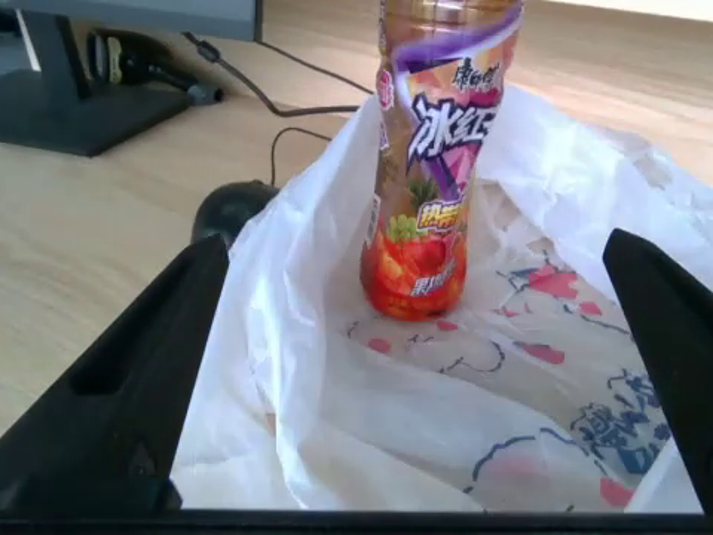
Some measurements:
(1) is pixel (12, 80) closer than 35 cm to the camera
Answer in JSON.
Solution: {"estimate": false}
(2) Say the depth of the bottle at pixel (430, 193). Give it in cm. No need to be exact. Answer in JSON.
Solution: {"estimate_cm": 23}
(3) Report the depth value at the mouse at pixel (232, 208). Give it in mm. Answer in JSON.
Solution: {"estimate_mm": 351}
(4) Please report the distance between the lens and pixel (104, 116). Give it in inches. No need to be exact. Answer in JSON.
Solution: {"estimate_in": 21}
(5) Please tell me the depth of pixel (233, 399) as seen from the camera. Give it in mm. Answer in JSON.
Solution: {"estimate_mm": 202}
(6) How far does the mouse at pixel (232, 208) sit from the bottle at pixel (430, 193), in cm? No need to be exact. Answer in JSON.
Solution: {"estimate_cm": 17}
